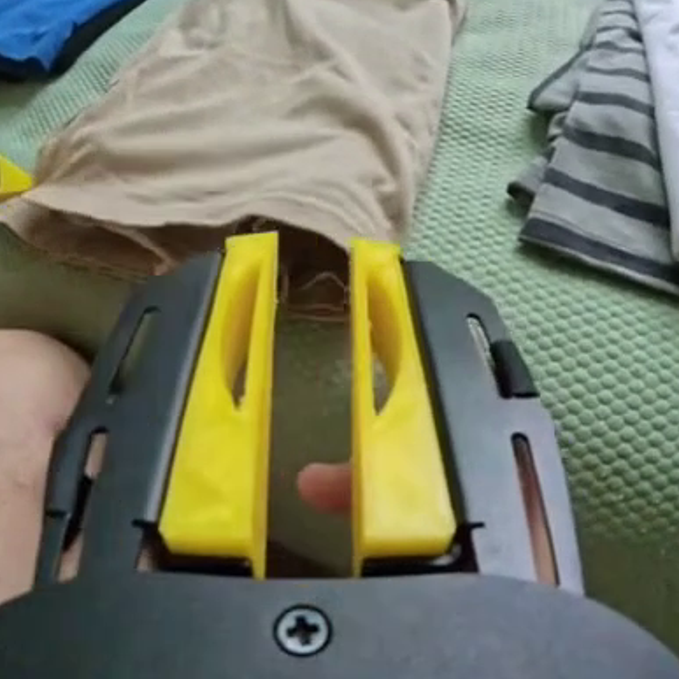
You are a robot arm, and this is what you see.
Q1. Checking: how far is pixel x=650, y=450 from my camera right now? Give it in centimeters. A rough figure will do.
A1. 17 cm

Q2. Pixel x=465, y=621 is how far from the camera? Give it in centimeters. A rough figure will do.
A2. 5 cm

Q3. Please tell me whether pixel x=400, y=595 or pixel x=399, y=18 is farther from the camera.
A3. pixel x=399, y=18

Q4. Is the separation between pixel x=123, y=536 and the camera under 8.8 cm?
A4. yes

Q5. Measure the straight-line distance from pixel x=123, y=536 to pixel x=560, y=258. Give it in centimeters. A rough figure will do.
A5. 21 cm

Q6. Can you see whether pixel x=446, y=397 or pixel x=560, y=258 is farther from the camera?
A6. pixel x=560, y=258

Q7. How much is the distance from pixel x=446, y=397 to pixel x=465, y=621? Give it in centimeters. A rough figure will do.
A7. 4 cm

